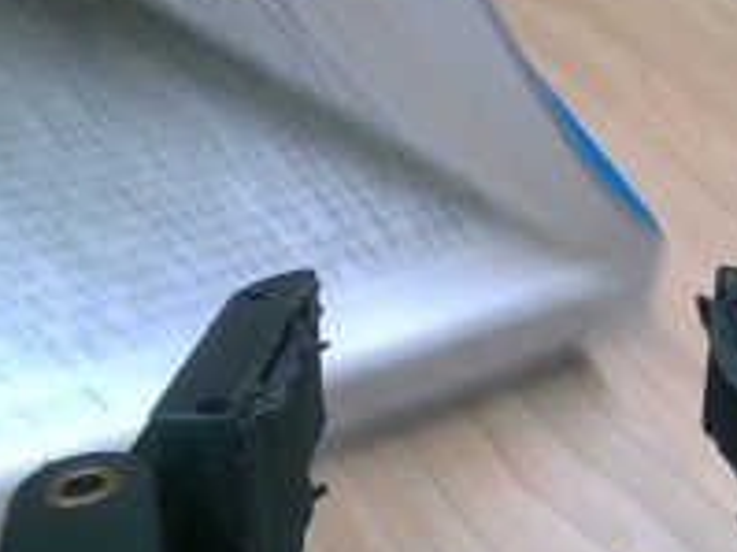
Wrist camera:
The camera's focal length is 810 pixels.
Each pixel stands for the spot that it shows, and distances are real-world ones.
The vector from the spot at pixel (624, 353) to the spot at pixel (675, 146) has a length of 3.3 in.
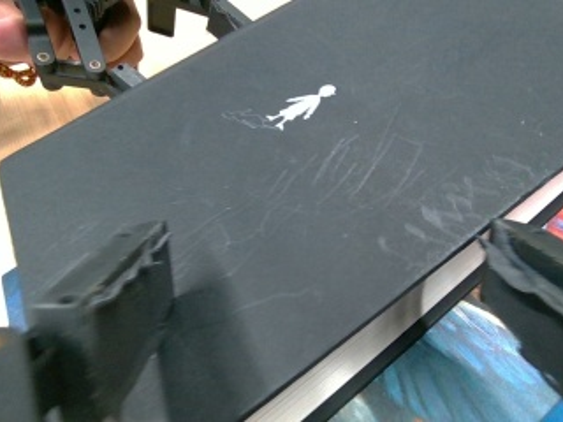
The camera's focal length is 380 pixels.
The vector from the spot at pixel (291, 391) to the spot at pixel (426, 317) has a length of 2.1 in.
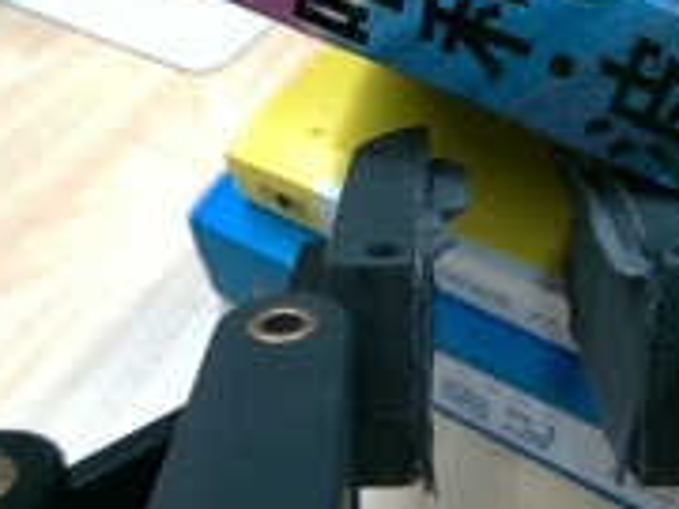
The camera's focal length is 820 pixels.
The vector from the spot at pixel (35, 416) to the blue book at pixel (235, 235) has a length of 2.2 in.
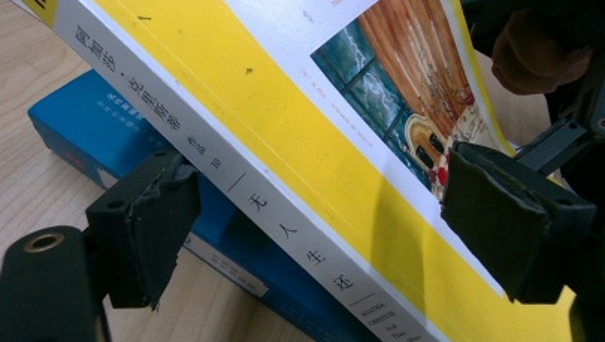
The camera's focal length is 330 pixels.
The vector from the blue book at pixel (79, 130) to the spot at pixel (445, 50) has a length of 7.0 in.
